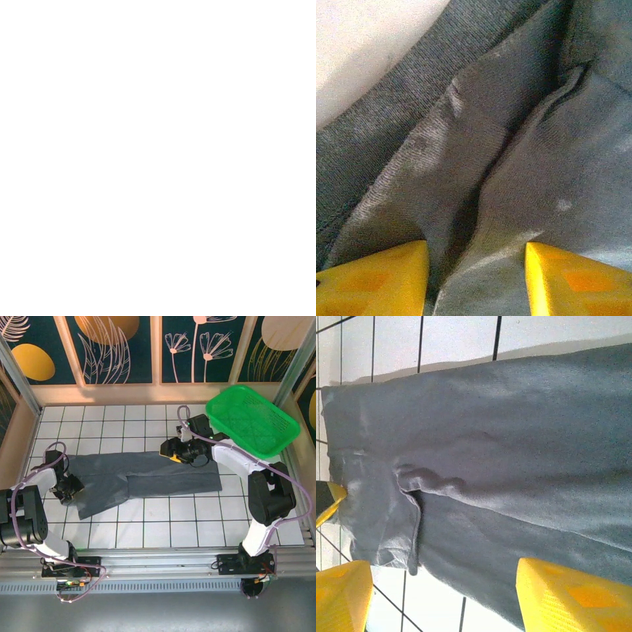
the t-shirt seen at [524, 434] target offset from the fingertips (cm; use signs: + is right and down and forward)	(6.5, -1.1, 12.9)
